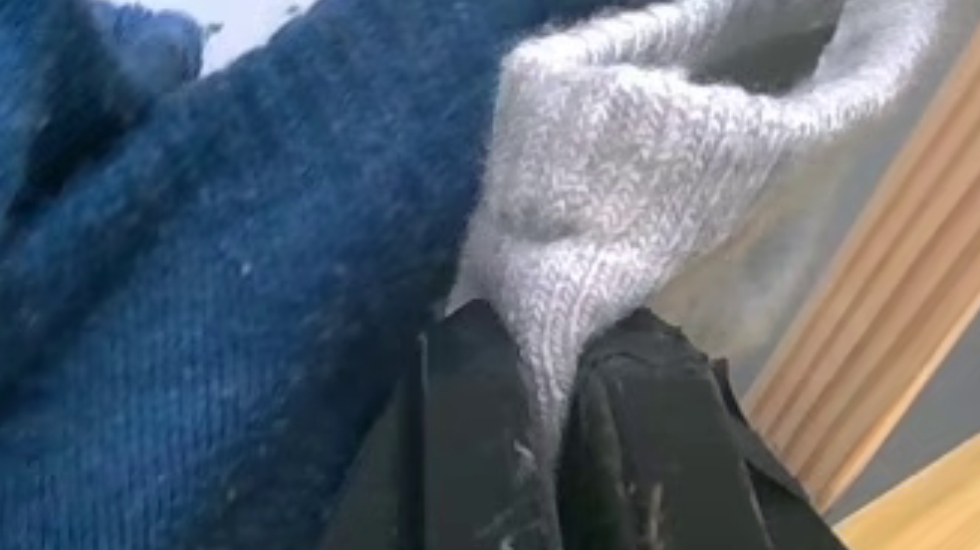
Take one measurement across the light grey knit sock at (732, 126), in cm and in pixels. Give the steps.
Actual size ≈ 2.6 cm
Opposite edges: (669, 3), (812, 279)
Size in pixels = sqrt((812 - 669)^2 + (279 - 3)^2) = 311 px
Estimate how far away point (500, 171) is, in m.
0.086
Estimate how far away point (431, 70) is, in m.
0.090
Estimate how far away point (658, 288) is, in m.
0.085
